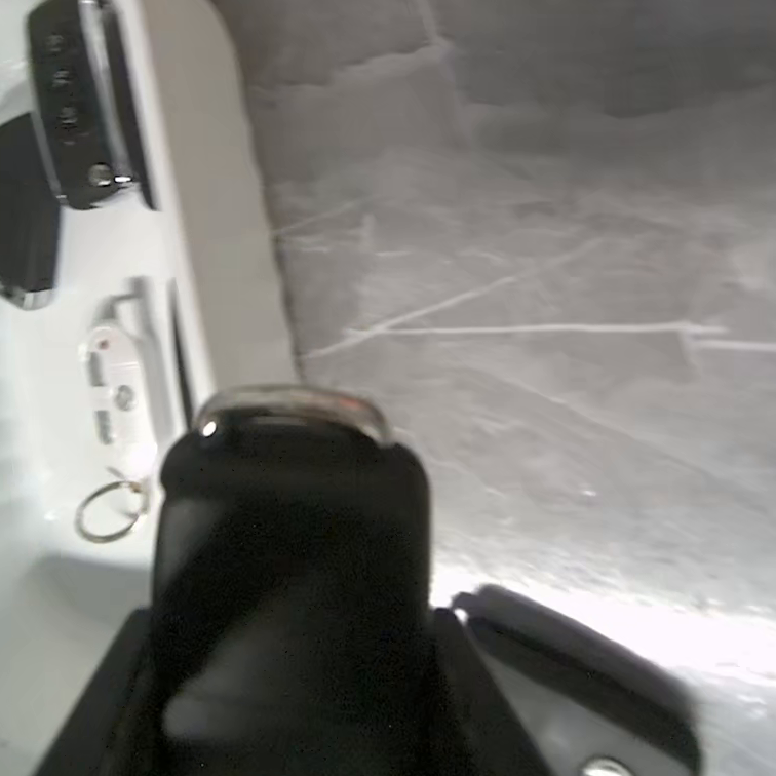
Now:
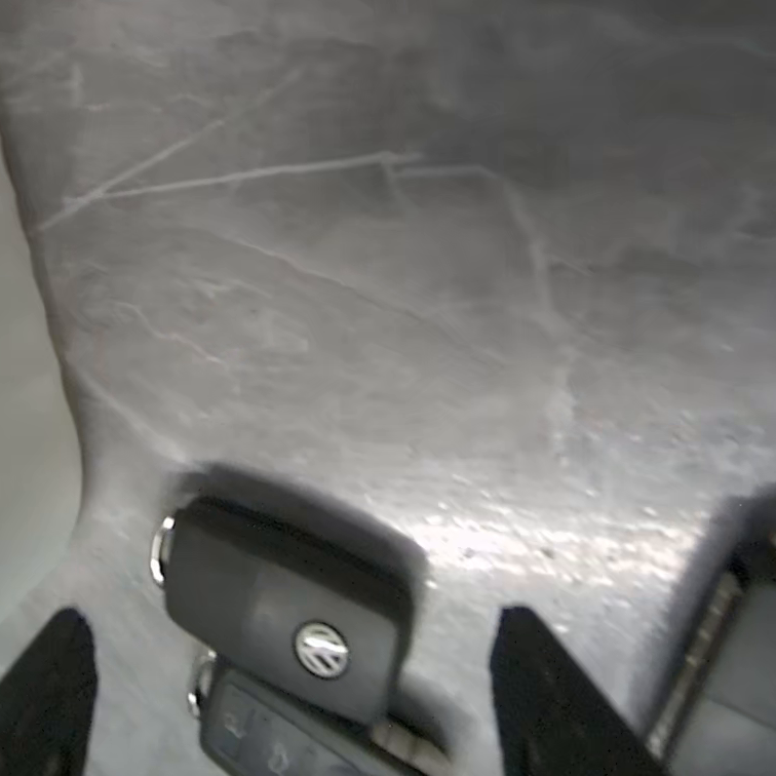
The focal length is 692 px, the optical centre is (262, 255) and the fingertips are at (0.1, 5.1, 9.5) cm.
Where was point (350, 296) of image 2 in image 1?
[641, 449]
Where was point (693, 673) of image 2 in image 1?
out of view
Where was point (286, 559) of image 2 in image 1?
[572, 691]
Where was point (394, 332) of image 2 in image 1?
[686, 487]
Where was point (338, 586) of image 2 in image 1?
[627, 724]
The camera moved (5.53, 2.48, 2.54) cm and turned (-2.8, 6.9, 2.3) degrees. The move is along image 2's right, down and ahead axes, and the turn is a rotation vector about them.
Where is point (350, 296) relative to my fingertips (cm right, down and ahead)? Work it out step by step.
Same point in image 1: (641, 449)
Lens distortion: small
Corrected for the turn = (641, 449) rotated by (2.8, -6.9, -2.3) degrees = (542, 391)
Shift in x = 542 - 350 = 192 px
Pixels from centre = 542 - 262 = 280 px
Depth = (focal length * move right - pixels from centre * move ahead) / shift = (692 * 5.53 - 280 * 2.54) / 192 = (3826.76 - 711.2) / 192 = 3115.56 / 192 = 16.2 cm
Right of the camera = (x - centre x) * depth / focal length = (350 - 262) * 16.2 / 692 = 2.1 cm
Down from the camera = (y - centre y) * depth / focal length = (296 - 255) * 16.2 / 692 = 1.0 cm
Offset = (right, down, depth) - fingertips = (2.1, 1.0, 16.2) - (0.1, 5.1, 9.5) = (2.0, -4.1, 6.7) cm
Would the fingertips close on that exact spot? no
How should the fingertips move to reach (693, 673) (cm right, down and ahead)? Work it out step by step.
Same point in image 1: out of view, so can't triangulate
Depth ~ 13.6 cm
Right of the camera ~ 8.5 cm
Down from the camera ~ 7.7 cm
Offset = (right, down, depth) - fingertips = (8.5, 7.7, 13.6) - (0.1, 5.1, 9.5) = (8.4, 2.6, 4.1) cm
Would the fingertips close on that exact spot? no
